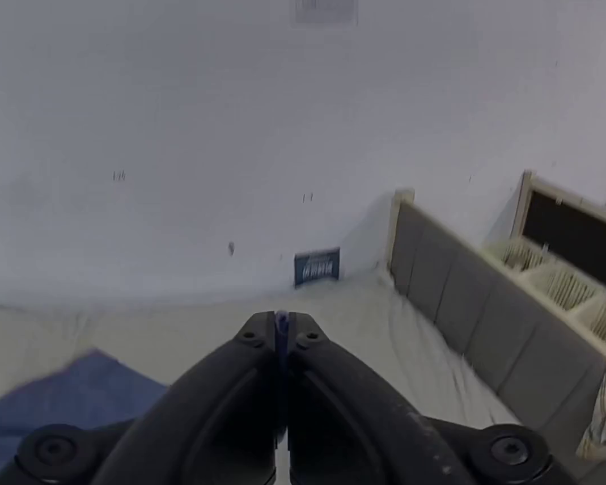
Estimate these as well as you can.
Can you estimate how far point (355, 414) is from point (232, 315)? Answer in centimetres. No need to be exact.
103
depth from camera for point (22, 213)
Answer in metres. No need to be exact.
0.82
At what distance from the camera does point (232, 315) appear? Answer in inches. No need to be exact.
41
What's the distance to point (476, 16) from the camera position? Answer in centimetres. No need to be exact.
93
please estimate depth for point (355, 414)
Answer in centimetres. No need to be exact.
7
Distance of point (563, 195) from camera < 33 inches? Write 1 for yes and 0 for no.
0
